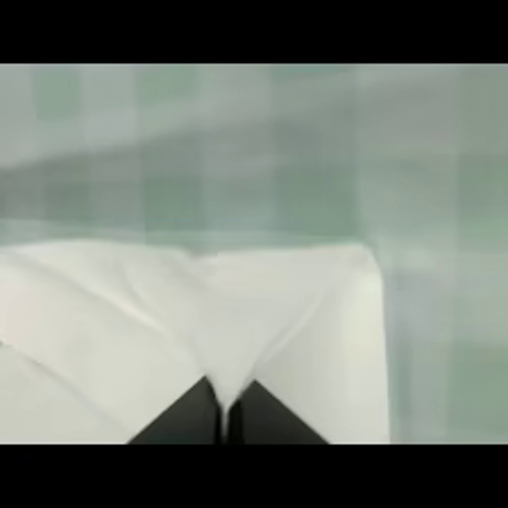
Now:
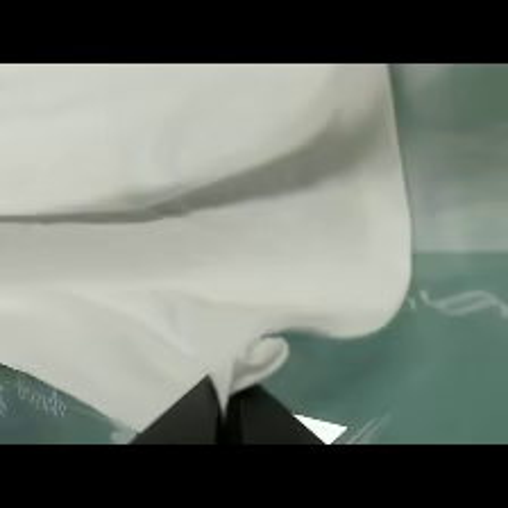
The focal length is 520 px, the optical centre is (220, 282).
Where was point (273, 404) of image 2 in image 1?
on the gripper
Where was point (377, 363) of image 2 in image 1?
out of view
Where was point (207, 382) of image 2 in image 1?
on the gripper
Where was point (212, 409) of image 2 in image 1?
on the gripper
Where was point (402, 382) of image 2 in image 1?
out of view
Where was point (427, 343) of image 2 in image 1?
out of view
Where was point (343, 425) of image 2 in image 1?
out of view
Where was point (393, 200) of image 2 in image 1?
out of view
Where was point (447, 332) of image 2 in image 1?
out of view
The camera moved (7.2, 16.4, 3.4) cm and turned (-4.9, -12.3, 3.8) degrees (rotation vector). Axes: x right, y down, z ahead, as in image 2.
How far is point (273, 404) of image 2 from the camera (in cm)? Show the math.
Match in image 1: it moves with the camera, so can't triangulate
Depth ≈ 15.7 cm
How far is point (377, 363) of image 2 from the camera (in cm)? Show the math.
Match in image 1: out of view, so can't triangulate
Depth ≈ 24.2 cm
